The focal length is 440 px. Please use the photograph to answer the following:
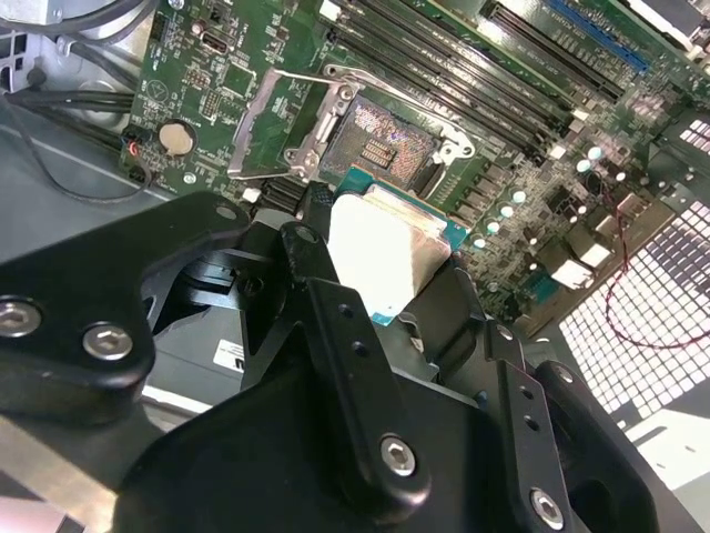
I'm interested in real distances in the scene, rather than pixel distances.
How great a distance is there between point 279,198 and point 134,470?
0.811 ft

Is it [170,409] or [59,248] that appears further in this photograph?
[170,409]

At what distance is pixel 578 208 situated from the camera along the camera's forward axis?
0.28 meters

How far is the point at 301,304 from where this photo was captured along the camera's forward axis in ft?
0.29

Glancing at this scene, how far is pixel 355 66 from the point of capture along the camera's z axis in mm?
244

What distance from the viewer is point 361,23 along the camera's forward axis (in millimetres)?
230

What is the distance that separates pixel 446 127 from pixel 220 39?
5.28 inches

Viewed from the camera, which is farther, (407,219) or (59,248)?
(407,219)

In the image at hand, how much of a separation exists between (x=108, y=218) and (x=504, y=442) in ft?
0.81

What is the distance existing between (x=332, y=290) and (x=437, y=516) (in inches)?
1.76

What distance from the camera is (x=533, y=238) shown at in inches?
11.59

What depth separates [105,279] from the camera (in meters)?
0.07

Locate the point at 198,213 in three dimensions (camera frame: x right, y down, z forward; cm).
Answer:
(-3.4, -1.1, 9.7)

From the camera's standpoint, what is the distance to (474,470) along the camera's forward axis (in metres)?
0.07

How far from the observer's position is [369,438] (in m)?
0.06

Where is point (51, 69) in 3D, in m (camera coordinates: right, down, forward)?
(-0.183, -0.119, 0.265)

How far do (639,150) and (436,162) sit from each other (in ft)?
0.41

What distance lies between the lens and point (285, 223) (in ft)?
0.38

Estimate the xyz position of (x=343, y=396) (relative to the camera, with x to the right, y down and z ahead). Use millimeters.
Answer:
(-1, 20, 67)

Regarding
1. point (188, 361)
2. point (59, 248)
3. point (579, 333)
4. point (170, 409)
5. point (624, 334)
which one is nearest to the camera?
point (59, 248)

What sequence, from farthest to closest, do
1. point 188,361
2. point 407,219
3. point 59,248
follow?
point 188,361 → point 407,219 → point 59,248

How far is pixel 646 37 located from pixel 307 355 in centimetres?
19.5

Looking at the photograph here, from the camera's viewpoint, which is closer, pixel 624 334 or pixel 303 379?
pixel 303 379
